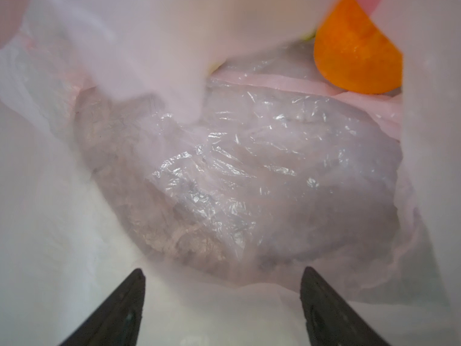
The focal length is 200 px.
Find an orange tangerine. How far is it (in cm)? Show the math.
Position in the image: (355, 51)
Opposite edges: (324, 19), (385, 92)
Size in pixels = √((385 - 324)² + (92 - 19)²) = 95 px
Physical size ≈ 5.5 cm
Depth = focal length × physical size / size in pixels = 200 × 5.5 / 95 = 11.6 cm
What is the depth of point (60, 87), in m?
0.202
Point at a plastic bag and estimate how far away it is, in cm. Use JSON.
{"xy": [251, 176], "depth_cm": 15.2}
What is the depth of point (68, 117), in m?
0.196
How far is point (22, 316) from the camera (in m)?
0.189
